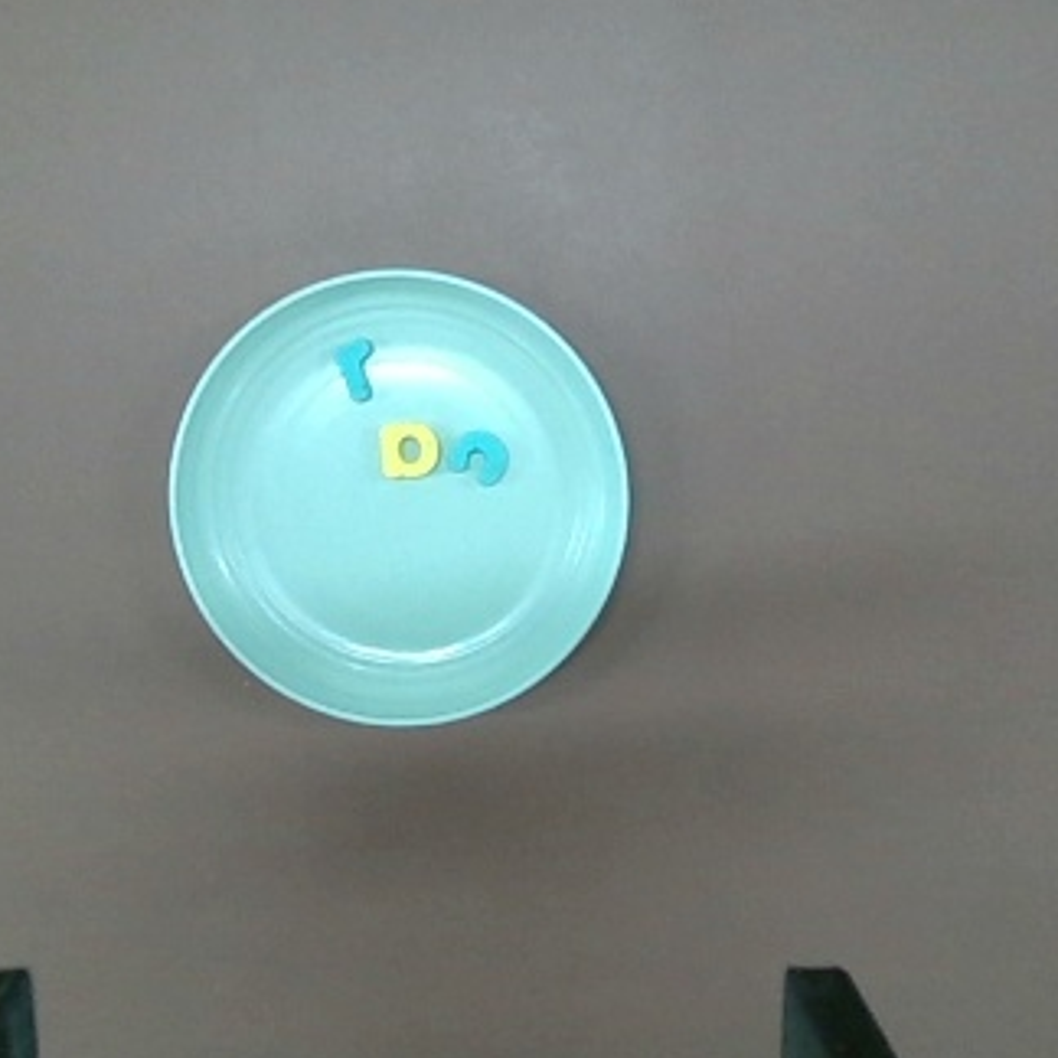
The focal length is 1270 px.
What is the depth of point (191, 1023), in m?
0.604
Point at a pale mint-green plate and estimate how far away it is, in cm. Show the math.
Location: (400, 602)
Edge pixels: (171, 497), (628, 497)
Apparent size = 628 - 171 = 457 px
Actual size ~ 19.8 cm
Distance from the camera = focal length * actual size / apparent size = 1270 * 19.8 / 457 = 55.0 cm
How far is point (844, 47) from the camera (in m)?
0.541
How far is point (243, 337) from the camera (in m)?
0.540
